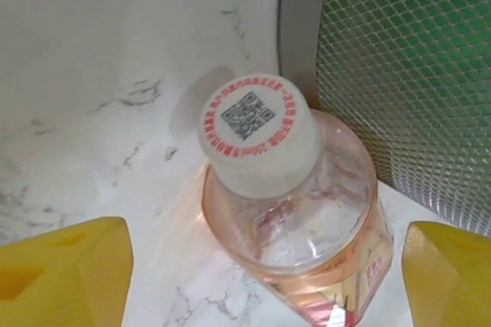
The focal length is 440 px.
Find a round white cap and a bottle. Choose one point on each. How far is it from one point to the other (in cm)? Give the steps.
Round white cap: at (258, 131), depth ≈ 10.8 cm
Bottle: at (291, 202), depth ≈ 12.3 cm
Gap across the image ≈ 2.2 cm
Depth gap = 12.3 - 10.8 = 1.5 cm
Total distance = sqrt(gap across the image^2 + depth gap^2) = sqrt(2.2^2 + 1.5^2) = 2.7 cm
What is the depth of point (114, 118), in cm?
11.7
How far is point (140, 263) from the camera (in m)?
0.150
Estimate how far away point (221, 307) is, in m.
0.215
